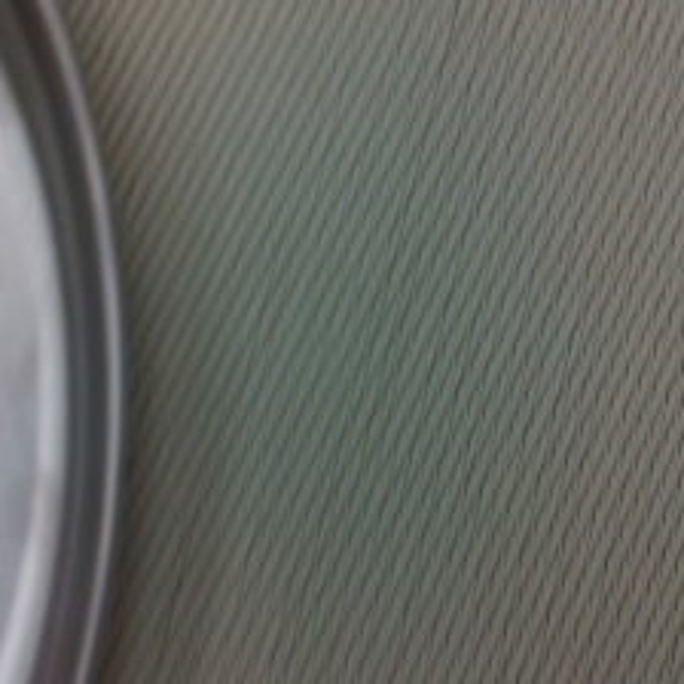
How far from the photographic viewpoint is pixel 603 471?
13.9 cm

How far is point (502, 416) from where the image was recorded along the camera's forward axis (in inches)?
5.49

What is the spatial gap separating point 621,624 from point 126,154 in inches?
4.24

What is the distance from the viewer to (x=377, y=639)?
136mm

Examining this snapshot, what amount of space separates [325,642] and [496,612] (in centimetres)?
3.1

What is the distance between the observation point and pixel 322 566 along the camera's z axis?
137mm

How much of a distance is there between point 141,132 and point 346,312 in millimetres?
45

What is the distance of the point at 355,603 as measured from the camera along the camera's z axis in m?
0.137

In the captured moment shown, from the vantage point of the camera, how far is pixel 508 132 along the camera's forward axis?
142 mm

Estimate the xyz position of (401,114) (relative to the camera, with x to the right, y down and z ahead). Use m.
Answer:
(0.009, -0.029, 0.141)

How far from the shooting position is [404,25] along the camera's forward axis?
0.141m

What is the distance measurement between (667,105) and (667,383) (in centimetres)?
3.5

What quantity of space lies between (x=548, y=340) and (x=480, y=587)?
0.108ft

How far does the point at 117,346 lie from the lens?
0.446 feet

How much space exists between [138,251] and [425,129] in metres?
0.056

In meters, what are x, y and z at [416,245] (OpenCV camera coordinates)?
(0.012, -0.012, 0.141)

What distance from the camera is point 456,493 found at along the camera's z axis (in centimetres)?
13.8

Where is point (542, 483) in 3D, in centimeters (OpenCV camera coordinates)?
(3.5, 1.7, 13.9)
